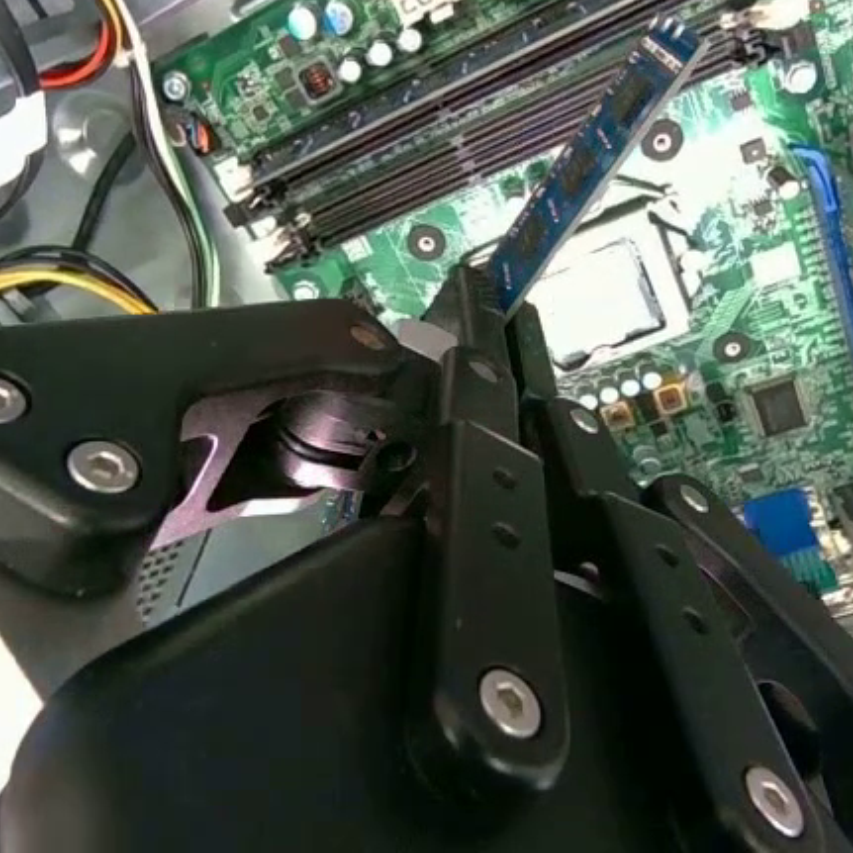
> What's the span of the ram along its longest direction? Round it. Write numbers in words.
Six centimetres.
